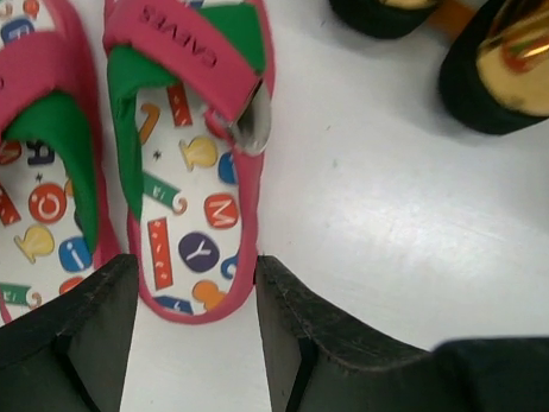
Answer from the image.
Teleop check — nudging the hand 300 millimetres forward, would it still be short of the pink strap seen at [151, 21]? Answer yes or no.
no
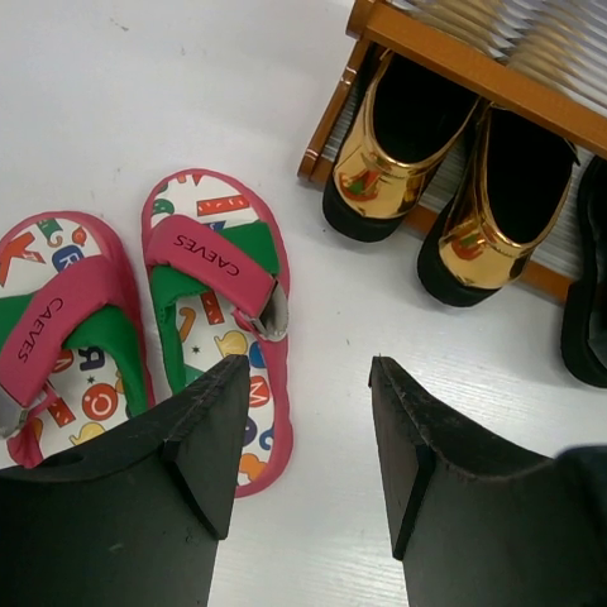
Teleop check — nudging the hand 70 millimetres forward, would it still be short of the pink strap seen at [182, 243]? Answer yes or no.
yes
